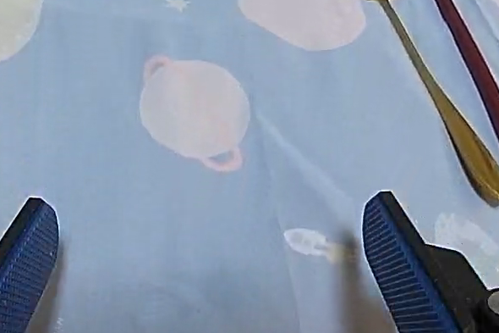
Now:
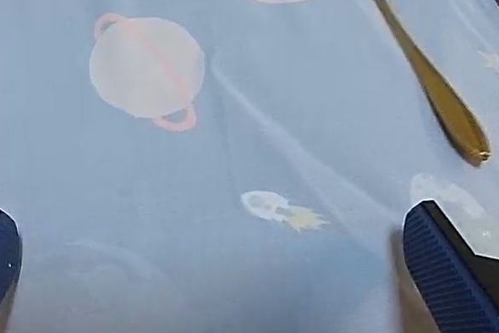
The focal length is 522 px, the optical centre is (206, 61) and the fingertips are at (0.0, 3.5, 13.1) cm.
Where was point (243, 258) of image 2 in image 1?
[284, 289]
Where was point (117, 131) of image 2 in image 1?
[166, 170]
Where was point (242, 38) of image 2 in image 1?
[283, 83]
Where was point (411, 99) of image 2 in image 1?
[437, 143]
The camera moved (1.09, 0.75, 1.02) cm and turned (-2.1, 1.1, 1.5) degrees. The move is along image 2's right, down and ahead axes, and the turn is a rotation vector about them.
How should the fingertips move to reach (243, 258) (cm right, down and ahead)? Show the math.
Same point in image 1: (284, 289)
Lens distortion: too large to triangulate
Depth: about 11.8 cm
Right of the camera: about 0.9 cm
Down from the camera: about 4.7 cm
Offset = (right, down, depth) - fingertips = (0.9, 4.7, 11.8) - (0.0, 3.5, 13.1) = (0.9, 1.2, -1.3) cm
Is that point where the fingertips would close? yes
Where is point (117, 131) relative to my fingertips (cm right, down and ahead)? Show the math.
Same point in image 1: (166, 170)
Lens distortion: small
Corrected for the turn = (166, 170) rotated by (2.1, -1.1, -1.5) degrees = (159, 151)
Disparity in x = 159 - 117 = 42 px
Pixels from centre = 159 - 206 = -47 px
Depth = (focal length * move right - pixels from centre * move ahead) / disparity = (522 * 1.09 - (-47) * 1.02) / 42 = (568.98 - (-47.94)) / 42 = 616.92 / 42 = 14.7 cm
Right of the camera = (x - centre x) * depth / focal length = (117 - 206) * 14.7 / 522 = -2.5 cm
Down from the camera = (y - centre y) * depth / focal length = (131 - 61) * 14.7 / 522 = 2.0 cm
Offset = (right, down, depth) - fingertips = (-2.5, 2.0, 14.7) - (0.0, 3.5, 13.1) = (-2.5, -1.5, 1.6) cm
Is that point where the fingertips would close? no
